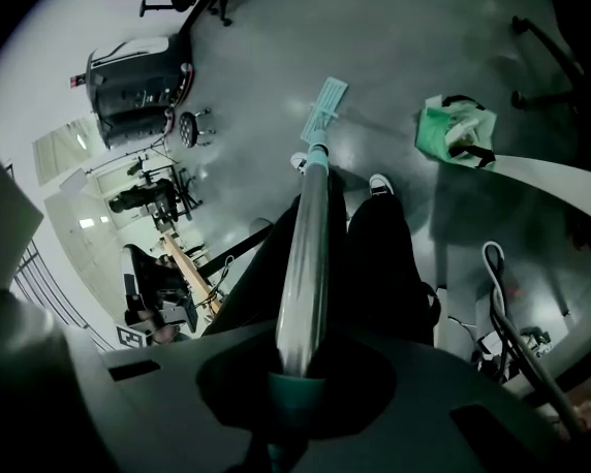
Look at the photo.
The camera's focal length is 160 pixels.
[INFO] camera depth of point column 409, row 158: 0.551 m
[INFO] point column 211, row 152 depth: 1.405 m
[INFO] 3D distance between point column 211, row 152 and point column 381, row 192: 1.624 m
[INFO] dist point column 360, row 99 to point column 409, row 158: 0.352 m
